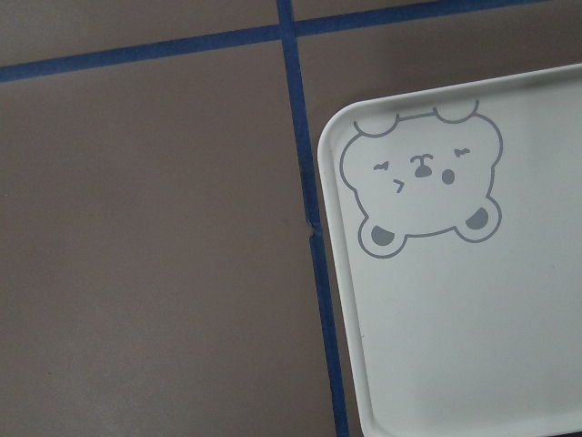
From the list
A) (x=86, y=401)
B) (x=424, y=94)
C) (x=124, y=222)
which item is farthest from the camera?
(x=86, y=401)

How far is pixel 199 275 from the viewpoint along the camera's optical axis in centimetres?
30.7

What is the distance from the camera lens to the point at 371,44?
282 millimetres

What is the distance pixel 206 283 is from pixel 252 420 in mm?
114

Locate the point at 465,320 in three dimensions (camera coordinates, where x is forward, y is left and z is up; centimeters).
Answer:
(30.8, -12.6, -7.2)

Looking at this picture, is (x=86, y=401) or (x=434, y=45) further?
(x=86, y=401)

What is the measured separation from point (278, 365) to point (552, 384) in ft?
0.679

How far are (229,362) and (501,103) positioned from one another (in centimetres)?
26.8

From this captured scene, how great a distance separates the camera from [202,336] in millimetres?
315

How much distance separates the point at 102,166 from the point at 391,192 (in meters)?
0.203

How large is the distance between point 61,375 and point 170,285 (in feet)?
0.367

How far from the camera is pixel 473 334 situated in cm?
31.0

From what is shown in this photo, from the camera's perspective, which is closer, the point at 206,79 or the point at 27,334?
the point at 206,79

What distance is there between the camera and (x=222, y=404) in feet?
1.062

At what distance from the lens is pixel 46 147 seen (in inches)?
11.53

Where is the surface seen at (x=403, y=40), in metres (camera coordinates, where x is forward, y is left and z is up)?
(0.282, -0.075, 0.120)

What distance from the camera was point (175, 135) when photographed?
11.49 inches

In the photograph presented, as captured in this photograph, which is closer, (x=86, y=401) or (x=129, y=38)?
(x=129, y=38)

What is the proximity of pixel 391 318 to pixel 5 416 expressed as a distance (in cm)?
30.6

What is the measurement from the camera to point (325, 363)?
1.042 ft

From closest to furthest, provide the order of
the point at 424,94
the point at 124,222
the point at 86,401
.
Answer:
1. the point at 424,94
2. the point at 124,222
3. the point at 86,401

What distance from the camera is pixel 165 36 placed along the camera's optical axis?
0.281m

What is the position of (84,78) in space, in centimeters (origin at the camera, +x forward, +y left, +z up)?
(28.6, 14.0, 9.6)
